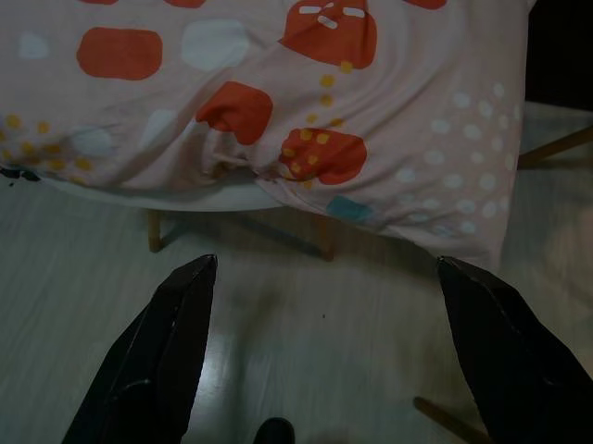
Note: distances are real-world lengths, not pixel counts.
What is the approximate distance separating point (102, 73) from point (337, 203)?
239 mm

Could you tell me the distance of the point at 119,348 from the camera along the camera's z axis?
0.235 feet

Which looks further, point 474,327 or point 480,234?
point 480,234

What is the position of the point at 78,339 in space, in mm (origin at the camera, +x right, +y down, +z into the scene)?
(-439, 245, 755)

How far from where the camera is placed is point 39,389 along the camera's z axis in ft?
2.352

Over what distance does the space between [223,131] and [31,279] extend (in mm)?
736

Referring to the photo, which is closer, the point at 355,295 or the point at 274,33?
the point at 274,33

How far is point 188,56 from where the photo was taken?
0.322 meters

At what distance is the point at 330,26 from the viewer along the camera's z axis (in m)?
0.299

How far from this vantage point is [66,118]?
341 millimetres

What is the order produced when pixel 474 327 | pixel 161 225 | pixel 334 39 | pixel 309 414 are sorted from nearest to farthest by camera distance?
pixel 474 327
pixel 334 39
pixel 309 414
pixel 161 225

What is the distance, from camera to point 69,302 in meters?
0.789

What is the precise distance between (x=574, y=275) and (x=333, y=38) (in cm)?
80.3

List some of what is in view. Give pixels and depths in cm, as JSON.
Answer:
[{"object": "floor", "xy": [307, 325], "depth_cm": 74.5}]

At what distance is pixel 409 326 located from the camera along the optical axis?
749 mm

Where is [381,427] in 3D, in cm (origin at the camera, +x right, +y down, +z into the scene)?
(15.1, 37.4, 67.0)

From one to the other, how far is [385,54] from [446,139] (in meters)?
0.084

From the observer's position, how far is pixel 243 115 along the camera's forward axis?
1.022 feet
